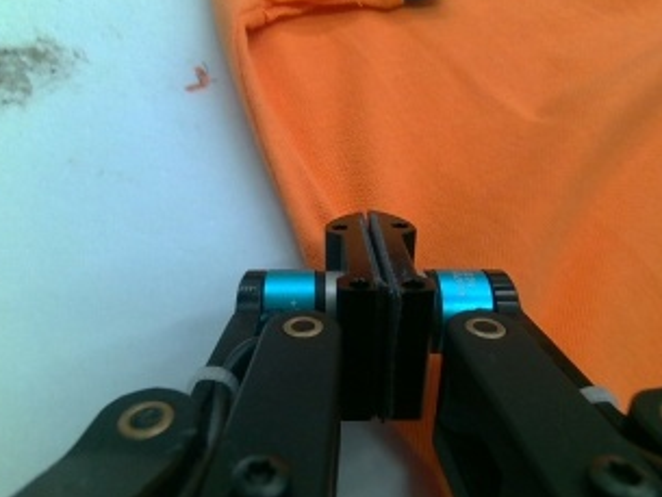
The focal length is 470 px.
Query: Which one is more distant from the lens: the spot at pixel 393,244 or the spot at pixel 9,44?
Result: The spot at pixel 9,44.
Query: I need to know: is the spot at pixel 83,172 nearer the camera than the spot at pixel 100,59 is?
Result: Yes.
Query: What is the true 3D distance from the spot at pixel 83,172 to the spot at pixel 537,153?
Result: Around 13.2 cm.
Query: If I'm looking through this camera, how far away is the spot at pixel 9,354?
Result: Around 9.9 cm.
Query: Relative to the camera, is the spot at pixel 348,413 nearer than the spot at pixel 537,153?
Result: Yes.
